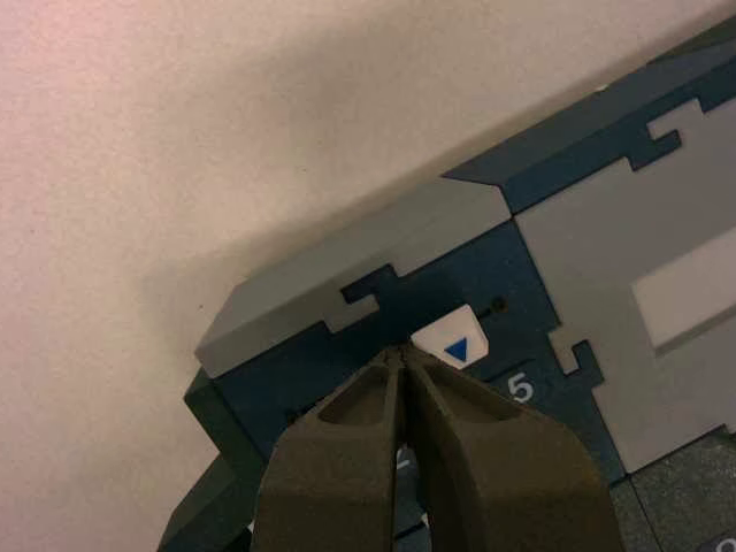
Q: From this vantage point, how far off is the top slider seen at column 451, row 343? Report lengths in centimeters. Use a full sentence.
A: The z-distance from the camera to the top slider seen at column 451, row 343 is 13.9cm.
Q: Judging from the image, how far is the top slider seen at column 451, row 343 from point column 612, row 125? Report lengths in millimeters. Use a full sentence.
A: A string stretched from the top slider seen at column 451, row 343 to point column 612, row 125 would measure 76mm.
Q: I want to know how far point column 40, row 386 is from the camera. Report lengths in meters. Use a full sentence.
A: Relative to the camera, point column 40, row 386 sits at a depth of 0.227m.
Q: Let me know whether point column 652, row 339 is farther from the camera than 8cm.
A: yes
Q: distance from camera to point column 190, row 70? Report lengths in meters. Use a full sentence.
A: The camera is separated from point column 190, row 70 by 0.203m.
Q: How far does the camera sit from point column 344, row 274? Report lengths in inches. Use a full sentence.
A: Seen from the camera, point column 344, row 274 lies at a depth of 5.5in.
